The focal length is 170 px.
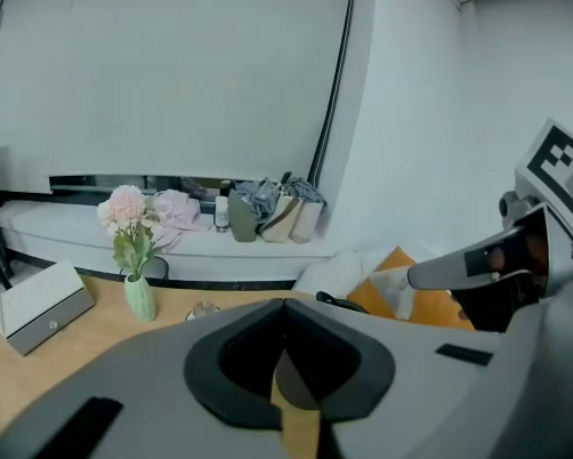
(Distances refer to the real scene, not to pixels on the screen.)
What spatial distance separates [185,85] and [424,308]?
136.1cm

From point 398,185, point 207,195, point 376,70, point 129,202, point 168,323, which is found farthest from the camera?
point 207,195

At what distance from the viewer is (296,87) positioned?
70.7cm

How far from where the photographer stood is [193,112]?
628mm

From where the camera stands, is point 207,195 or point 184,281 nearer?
point 184,281

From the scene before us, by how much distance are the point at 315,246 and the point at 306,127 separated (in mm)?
648

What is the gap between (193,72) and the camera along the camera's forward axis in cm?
53.3

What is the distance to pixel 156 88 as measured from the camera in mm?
512

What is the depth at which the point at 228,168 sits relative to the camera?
81.9 cm

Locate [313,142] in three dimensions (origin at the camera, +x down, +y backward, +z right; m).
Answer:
(-0.492, -0.894, 0.153)

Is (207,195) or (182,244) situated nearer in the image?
(182,244)

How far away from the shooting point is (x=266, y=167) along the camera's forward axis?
88.2 centimetres

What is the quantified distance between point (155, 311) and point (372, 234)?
108.9cm

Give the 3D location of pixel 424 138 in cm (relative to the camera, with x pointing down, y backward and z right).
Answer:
(-52.6, -78.5, 82.4)

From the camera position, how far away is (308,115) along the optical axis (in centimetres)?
80.6

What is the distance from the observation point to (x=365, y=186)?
83.0 centimetres

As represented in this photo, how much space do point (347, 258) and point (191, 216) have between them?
2.834 feet

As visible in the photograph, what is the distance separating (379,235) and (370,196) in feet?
1.011

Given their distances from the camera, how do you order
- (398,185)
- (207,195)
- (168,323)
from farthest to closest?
(207,195), (398,185), (168,323)

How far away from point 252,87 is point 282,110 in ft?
0.605

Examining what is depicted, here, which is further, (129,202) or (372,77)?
(372,77)

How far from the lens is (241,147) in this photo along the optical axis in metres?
0.788

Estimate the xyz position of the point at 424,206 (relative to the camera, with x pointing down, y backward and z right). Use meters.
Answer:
(-0.154, -1.044, 0.990)
